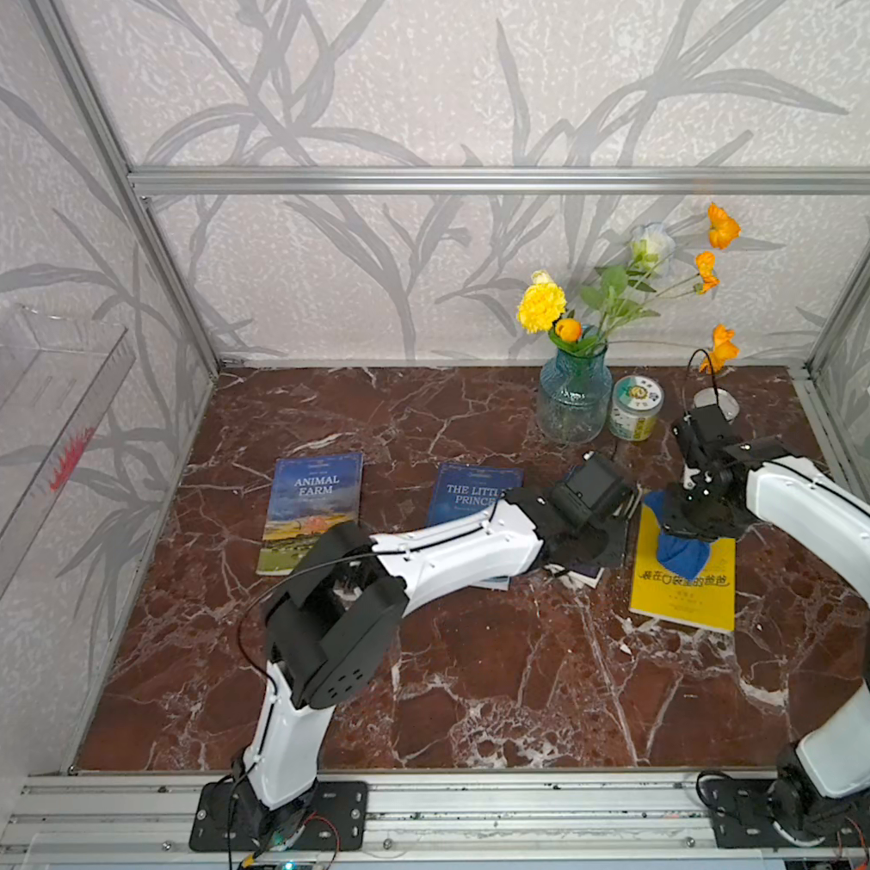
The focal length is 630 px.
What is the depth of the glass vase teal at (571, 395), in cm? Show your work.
Real size: about 12.1 cm
Endpoints: (534, 395), (608, 395)
Size in the image = 608 - 534 = 74 px
Distance from the camera = focal length * real size / size in the image = 630 * 12.1 / 74 = 103.0 cm
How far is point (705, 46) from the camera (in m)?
0.847
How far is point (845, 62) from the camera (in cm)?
86.1
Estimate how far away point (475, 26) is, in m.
0.823
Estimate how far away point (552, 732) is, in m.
0.814
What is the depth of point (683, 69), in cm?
86.6
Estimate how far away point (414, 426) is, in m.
1.144
